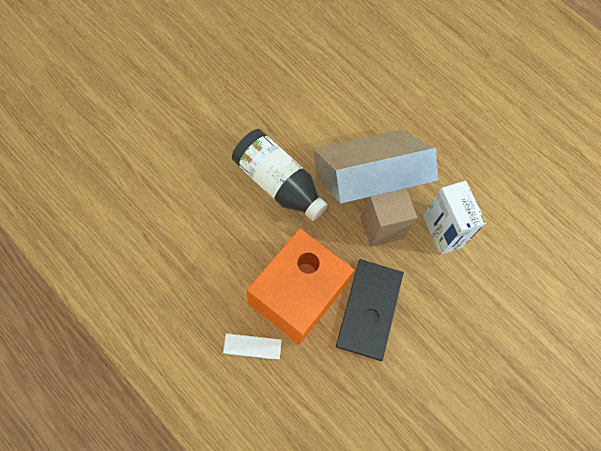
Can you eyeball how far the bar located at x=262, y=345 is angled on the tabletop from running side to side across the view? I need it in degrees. 5°
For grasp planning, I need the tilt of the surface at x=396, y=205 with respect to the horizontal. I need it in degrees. 0°
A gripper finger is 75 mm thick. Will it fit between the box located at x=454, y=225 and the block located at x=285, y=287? Yes
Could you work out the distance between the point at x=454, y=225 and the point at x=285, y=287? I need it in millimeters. 222 mm
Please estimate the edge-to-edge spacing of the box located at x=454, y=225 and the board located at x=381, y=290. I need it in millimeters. 60 mm
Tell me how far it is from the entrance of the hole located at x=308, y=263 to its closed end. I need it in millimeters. 45 mm
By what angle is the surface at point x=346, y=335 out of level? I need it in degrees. 0°
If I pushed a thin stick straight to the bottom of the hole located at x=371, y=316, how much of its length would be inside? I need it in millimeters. 4 mm
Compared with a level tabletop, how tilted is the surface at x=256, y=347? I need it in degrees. 0°
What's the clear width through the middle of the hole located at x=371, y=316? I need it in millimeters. 21 mm
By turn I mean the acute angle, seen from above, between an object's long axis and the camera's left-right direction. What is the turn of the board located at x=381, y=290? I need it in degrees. 74°
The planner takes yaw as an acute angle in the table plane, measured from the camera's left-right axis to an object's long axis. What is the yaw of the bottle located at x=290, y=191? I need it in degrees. 44°
